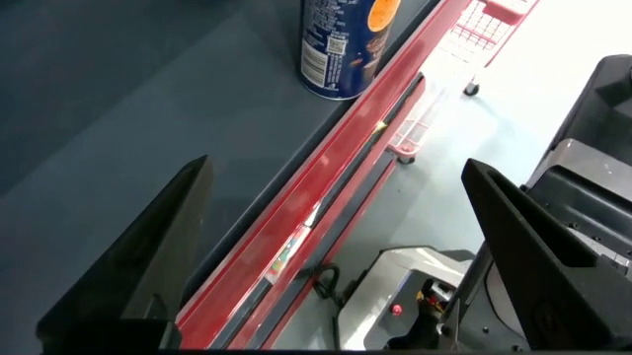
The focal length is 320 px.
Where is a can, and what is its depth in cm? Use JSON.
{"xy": [346, 24], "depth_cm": 20.0}
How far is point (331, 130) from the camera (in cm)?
25.4
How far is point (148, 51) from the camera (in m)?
0.276
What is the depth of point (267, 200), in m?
0.227
